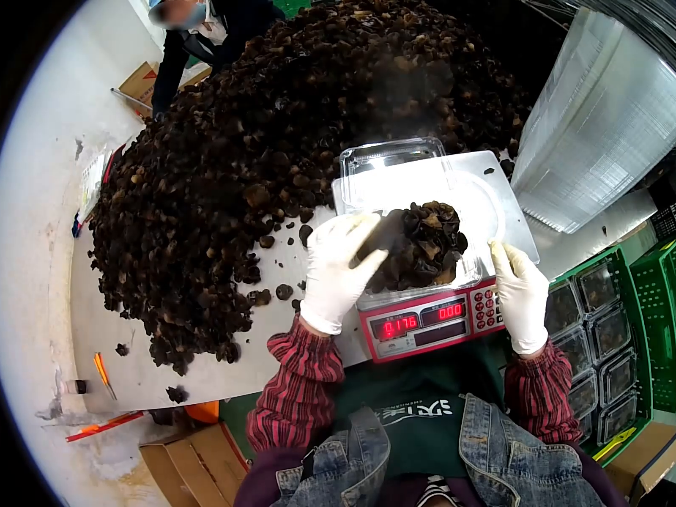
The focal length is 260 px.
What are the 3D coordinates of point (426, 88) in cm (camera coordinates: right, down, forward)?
(16.2, -33.8, 42.7)

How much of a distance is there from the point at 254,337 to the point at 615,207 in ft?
3.261

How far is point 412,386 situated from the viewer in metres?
0.440

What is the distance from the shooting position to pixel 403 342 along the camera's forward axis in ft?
1.261

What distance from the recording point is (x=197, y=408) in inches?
50.38

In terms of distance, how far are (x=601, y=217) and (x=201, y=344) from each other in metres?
1.003

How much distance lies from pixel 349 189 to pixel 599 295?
73.2 cm

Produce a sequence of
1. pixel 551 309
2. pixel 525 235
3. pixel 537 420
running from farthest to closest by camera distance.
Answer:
pixel 551 309
pixel 525 235
pixel 537 420

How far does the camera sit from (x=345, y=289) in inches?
11.13

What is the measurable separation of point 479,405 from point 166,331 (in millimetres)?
656

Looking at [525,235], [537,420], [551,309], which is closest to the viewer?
[537,420]

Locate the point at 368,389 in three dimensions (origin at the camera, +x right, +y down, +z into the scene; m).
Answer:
(0.052, 0.268, 0.461)

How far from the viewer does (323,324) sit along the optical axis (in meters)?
0.281

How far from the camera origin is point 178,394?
50.0cm

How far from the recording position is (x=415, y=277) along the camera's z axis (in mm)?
320

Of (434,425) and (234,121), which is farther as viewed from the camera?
(234,121)

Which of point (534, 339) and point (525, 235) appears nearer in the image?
point (534, 339)

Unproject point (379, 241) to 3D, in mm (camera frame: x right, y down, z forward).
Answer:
(52, -15, 323)

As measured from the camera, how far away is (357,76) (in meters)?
0.426

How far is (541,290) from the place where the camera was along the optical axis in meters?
0.224

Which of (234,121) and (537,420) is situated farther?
(234,121)

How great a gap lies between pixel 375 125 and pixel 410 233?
30.8 centimetres

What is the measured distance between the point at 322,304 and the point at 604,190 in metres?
0.465
